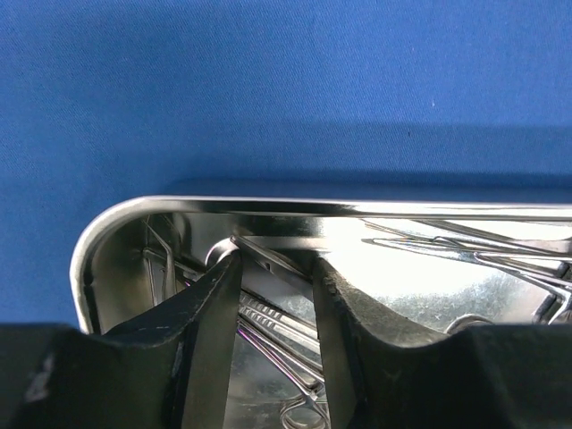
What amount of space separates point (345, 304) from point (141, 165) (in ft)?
0.318

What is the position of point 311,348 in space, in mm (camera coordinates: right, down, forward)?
(15, 63, 166)

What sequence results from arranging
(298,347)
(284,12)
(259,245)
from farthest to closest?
(298,347) > (259,245) > (284,12)

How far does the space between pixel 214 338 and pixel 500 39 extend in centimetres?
14.1

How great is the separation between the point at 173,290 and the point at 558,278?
167mm

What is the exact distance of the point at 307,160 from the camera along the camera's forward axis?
140 millimetres

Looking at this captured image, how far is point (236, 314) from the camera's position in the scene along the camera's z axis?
0.127 meters

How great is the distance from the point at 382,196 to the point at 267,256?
5.2cm

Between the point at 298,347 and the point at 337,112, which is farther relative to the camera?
the point at 298,347

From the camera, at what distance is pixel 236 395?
6.96 inches

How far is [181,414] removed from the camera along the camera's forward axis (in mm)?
66

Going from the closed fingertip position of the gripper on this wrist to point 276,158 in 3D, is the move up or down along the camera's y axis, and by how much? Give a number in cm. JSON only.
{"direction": "up", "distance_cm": 4.2}

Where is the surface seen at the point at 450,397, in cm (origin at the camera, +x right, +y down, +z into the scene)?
(1.7, 1.8, 3.4)

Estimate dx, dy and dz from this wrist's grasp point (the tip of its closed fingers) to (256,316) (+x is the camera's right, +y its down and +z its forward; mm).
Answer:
(-8, 27, 10)

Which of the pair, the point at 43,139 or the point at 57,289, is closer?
the point at 43,139

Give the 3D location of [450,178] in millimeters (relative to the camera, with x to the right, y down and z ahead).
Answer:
(70, -16, 144)

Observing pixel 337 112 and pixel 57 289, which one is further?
pixel 57 289

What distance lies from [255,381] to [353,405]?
121 millimetres

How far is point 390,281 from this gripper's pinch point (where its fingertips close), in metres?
0.051

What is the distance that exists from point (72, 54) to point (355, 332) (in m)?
0.133

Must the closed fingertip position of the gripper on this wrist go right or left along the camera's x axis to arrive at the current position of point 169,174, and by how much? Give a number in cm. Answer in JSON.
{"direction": "left", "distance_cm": 4.2}

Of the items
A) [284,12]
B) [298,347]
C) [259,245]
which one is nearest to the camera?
[284,12]

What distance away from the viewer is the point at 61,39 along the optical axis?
0.403ft

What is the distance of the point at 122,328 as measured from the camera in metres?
0.070

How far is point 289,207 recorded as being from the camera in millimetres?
118

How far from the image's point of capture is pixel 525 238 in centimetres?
14.4

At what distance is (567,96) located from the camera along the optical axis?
13.3cm
